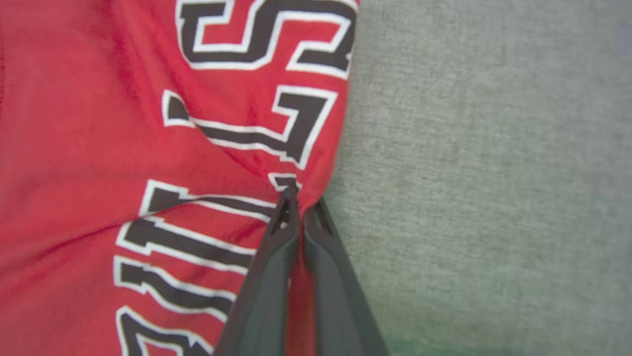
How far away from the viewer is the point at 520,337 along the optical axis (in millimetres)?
90

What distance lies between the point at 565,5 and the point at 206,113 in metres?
0.147

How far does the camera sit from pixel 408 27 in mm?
104

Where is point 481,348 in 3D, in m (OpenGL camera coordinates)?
(0.057, -0.059, -0.090)

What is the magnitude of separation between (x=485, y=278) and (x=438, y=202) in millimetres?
30

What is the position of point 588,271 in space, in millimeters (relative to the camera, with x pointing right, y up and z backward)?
(94, -32, -90)

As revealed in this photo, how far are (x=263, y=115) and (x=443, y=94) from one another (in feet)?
0.220

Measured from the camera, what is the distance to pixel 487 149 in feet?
0.316

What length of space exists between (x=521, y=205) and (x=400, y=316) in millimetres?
57

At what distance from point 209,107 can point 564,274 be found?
0.138 m

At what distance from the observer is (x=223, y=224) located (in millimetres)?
93

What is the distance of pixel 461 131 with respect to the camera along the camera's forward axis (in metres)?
0.097

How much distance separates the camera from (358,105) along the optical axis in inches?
3.97

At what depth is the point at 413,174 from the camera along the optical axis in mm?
97

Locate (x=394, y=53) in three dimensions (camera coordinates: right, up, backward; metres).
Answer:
(0.030, 0.048, -0.103)

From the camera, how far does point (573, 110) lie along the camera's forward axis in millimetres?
97

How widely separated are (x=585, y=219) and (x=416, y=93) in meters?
0.074

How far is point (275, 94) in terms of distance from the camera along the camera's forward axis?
0.291 feet
